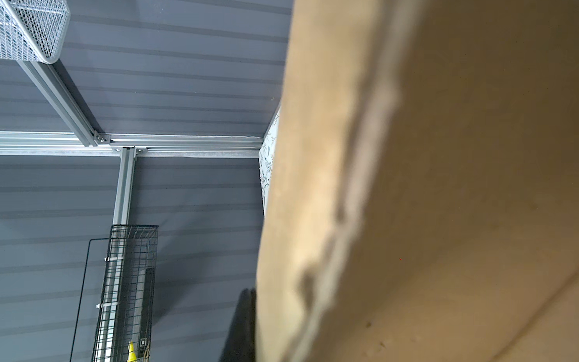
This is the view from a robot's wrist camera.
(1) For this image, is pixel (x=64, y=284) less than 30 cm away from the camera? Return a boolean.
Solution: False
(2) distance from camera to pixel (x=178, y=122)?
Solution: Depth: 65.5 cm.
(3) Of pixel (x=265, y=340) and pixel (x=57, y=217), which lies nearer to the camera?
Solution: Pixel (x=265, y=340) is closer.
